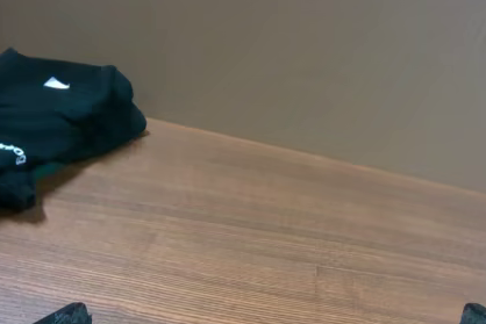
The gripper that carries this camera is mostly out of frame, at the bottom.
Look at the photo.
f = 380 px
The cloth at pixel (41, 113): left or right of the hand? Left!
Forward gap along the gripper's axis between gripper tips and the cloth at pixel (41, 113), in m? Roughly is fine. Still 0.35 m.
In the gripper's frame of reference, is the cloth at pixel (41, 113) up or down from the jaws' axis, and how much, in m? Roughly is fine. Shift 0.04 m down.
